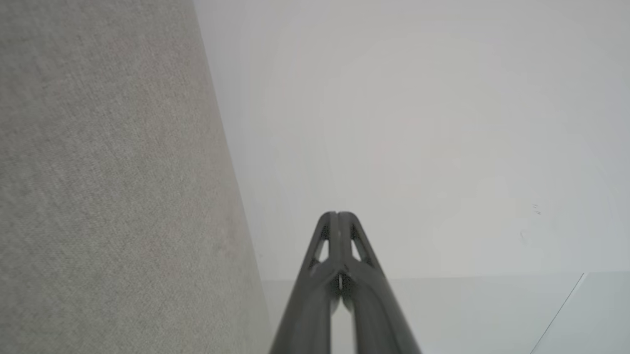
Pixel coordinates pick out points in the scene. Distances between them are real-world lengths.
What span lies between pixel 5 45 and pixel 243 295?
38.3 centimetres

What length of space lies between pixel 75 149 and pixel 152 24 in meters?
0.128

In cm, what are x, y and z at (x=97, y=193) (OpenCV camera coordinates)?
(-13.0, 1.0, 19.2)

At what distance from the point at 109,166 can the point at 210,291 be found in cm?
18.9

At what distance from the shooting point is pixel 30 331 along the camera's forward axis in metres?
0.152

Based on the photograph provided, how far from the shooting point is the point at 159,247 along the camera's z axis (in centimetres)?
25.0

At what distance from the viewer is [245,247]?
0.470 meters

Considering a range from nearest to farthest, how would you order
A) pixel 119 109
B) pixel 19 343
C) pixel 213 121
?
pixel 19 343
pixel 119 109
pixel 213 121

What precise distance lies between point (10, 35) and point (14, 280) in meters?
0.113

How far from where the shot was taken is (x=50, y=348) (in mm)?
162

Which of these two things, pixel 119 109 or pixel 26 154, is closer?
pixel 26 154

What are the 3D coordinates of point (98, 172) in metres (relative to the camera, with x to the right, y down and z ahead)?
(-0.131, -0.003, 0.193)

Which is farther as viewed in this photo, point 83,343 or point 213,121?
point 213,121

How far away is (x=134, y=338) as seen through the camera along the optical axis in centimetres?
22.1

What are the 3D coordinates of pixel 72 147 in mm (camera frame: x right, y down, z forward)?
(-134, -16, 176)

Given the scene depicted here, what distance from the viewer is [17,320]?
0.147 meters

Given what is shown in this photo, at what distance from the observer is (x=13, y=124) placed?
14.5cm

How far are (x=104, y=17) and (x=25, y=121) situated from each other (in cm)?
8.9

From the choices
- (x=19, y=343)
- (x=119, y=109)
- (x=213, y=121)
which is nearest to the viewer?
(x=19, y=343)

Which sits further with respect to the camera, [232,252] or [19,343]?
[232,252]

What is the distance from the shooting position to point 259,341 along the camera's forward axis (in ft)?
1.748

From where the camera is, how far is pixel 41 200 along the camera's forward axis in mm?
159

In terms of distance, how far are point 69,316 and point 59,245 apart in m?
0.040
